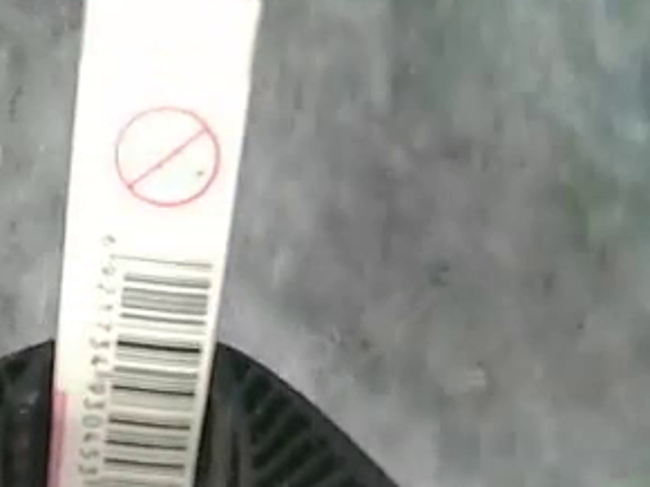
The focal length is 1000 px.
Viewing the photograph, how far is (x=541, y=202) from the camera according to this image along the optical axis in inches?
7.93

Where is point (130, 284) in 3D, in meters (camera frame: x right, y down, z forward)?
(-0.022, 0.005, 0.113)

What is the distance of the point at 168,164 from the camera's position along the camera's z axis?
109 millimetres

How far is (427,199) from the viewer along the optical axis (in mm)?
197

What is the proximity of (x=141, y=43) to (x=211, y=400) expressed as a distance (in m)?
0.045

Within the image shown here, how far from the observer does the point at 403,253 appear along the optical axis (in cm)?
19.9

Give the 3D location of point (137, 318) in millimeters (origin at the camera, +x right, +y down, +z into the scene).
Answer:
(-22, 9, 115)

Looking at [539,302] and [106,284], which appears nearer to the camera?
[106,284]

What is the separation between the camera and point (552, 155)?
0.199 meters

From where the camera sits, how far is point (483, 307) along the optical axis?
205 millimetres

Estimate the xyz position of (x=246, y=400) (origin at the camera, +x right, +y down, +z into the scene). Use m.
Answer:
(-0.009, 0.019, 0.121)

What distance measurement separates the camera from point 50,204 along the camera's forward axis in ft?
0.602

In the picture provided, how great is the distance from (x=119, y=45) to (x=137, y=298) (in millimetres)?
29

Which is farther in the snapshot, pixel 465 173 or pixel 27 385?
pixel 465 173

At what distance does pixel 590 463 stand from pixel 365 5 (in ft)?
0.345

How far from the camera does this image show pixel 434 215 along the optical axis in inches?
7.80

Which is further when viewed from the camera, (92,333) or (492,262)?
(492,262)

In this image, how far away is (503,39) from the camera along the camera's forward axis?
192mm

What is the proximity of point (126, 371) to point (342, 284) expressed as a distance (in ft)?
0.281

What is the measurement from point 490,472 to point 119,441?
11.4 centimetres

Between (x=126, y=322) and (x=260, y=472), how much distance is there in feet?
0.075
